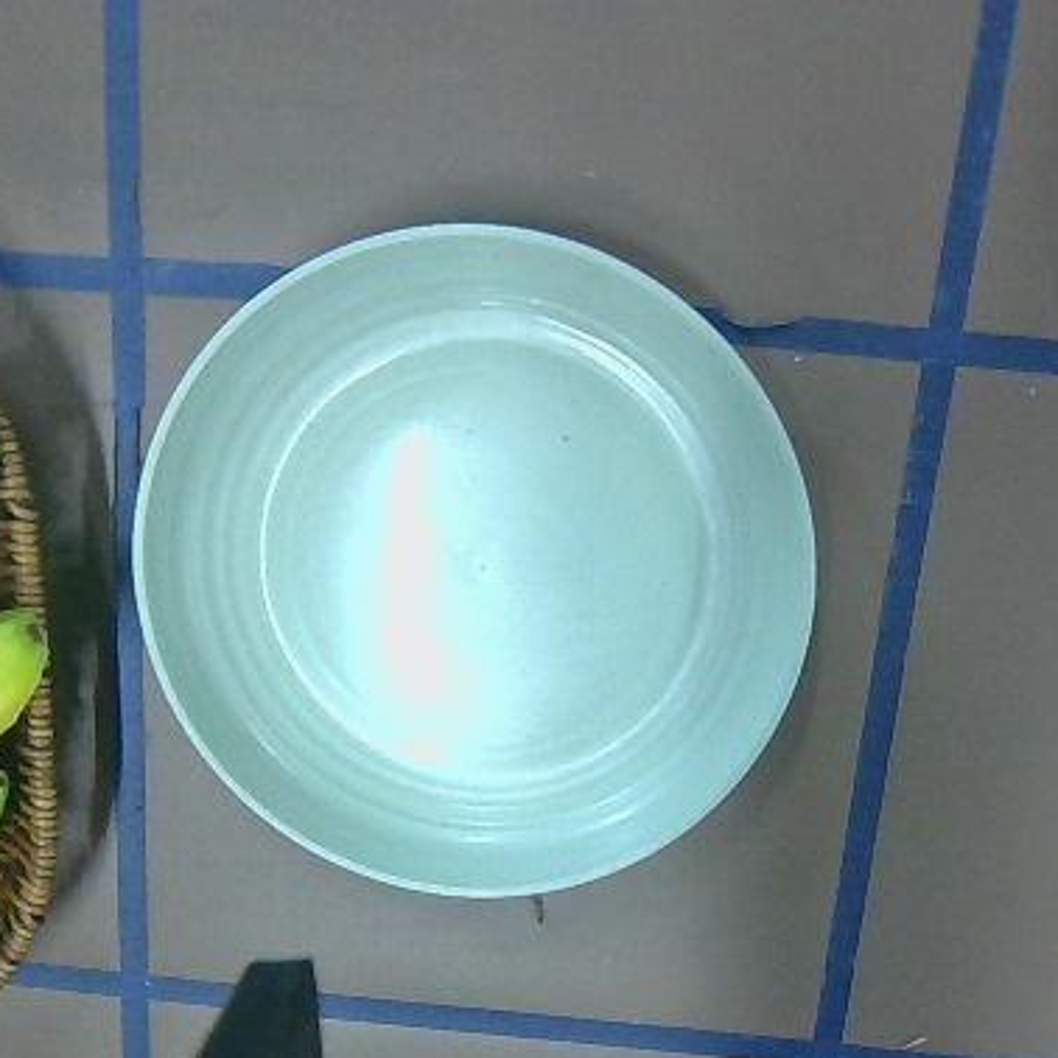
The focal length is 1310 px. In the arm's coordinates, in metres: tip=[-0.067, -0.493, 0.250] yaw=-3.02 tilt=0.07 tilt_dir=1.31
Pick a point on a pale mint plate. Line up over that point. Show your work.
Pale mint plate: pixel (477, 558)
Going straight down, the gripper lands at: (691, 581)
Gap right in the picture ≈ -0.065 m
Gap up in the picture ≈ 0.007 m
Picture right, in the arm's axes = (cos(yaw), sin(yaw)) = (cos(-3.02), sin(-3.02)) = (-0.993, -0.121)
Picture up, in the arm's axes = (-sin(yaw), cos(yaw)) = (0.121, -0.993)
Move = gap right * picture right + gap up * picture up = -0.065 * (-0.993, -0.121) + 0.007 * (0.121, -0.993) = (0.065, 0.001) m
Goal = tip + move = (-0.067, -0.493) + (0.065, 0.001) = (-0.002, -0.492) m
Distance to move = sqrt(0.065^2 + 0.001^2) = 0.065 m
Already lined up (within 0.02 m)? 0.065 >= 0.02, so no
